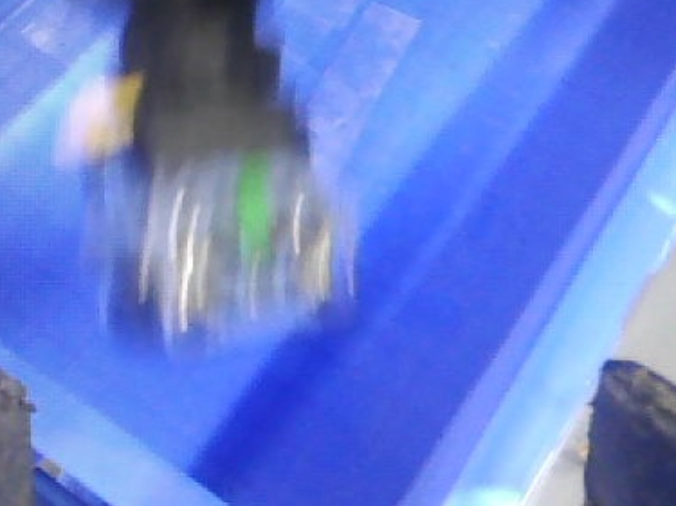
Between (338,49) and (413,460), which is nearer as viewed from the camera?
(413,460)

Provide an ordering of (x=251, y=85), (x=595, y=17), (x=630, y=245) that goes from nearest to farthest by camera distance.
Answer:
1. (x=251, y=85)
2. (x=630, y=245)
3. (x=595, y=17)

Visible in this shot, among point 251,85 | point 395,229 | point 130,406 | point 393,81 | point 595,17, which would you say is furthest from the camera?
point 595,17

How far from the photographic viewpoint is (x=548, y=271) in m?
0.421

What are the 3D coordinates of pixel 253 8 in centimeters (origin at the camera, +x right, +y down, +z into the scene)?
(-1.7, -4.9, 17.3)

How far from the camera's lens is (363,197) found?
42.9 cm

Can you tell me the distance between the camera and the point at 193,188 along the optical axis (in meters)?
0.178

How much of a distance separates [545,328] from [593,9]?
1.025 feet

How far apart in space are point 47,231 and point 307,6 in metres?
0.185

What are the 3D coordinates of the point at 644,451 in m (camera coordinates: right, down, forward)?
(0.031, 0.020, 0.093)

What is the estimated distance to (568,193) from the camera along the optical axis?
1.447ft

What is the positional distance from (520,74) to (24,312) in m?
0.276

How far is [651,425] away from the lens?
0.092 metres

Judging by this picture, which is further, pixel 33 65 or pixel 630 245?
pixel 33 65

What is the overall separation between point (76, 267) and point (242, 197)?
0.236 meters

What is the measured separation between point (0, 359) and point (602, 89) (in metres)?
0.358

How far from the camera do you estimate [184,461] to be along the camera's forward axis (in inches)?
14.42

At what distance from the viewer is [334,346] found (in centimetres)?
39.6

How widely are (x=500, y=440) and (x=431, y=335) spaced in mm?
183

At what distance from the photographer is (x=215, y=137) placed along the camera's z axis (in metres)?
0.179

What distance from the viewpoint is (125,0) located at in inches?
5.95

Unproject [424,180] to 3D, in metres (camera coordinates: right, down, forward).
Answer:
(0.043, -0.036, 0.437)

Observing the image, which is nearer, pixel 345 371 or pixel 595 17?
pixel 345 371
